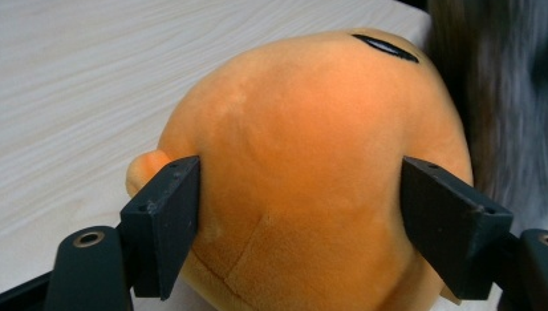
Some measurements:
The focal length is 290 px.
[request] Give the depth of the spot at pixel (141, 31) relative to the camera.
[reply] 28.3 cm from the camera.
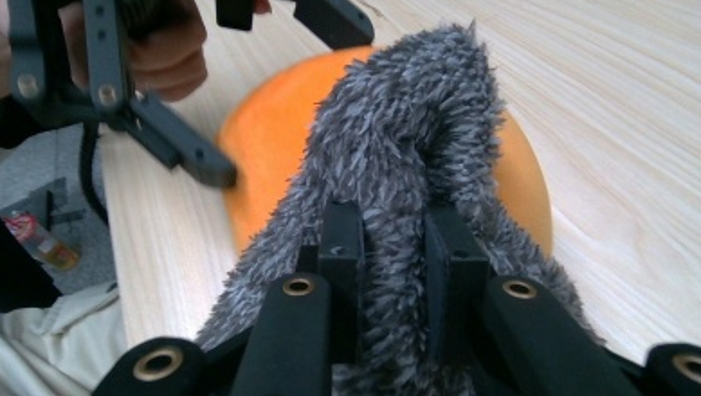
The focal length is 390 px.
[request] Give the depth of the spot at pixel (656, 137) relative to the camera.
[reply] 22.4 cm from the camera.
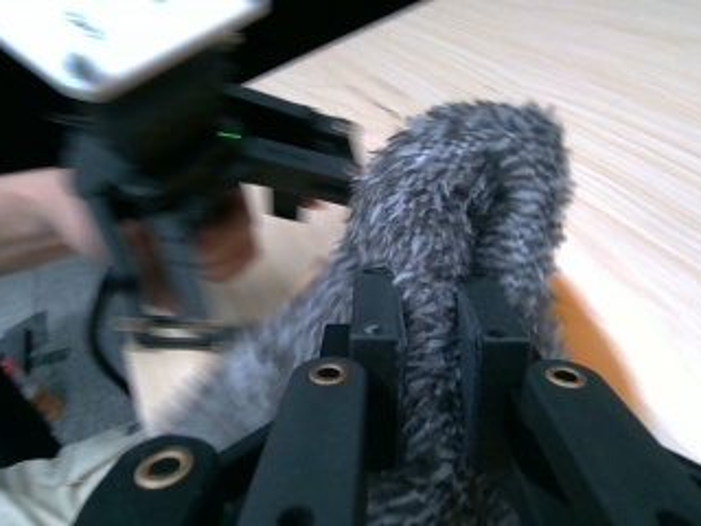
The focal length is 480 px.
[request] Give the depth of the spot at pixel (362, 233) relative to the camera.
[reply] 9.3 cm from the camera.
